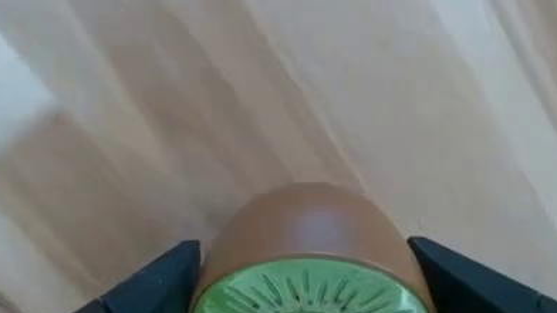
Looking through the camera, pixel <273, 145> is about 121 millimeters away.
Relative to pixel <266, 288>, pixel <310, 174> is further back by 44 millimeters.
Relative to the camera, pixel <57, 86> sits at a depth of 114 millimeters.
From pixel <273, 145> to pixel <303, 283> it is 49 millimeters.
